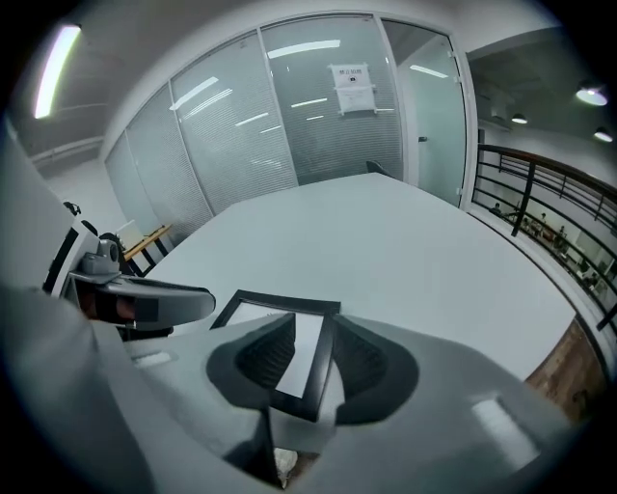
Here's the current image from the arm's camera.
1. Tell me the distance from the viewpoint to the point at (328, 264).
25 centimeters.
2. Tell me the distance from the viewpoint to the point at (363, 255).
25 centimeters.
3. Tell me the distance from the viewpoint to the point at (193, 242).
51 centimeters.
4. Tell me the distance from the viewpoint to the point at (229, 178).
139 centimeters.
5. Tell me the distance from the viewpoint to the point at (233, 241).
41 centimeters.
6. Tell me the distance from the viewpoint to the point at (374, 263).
22 centimeters.
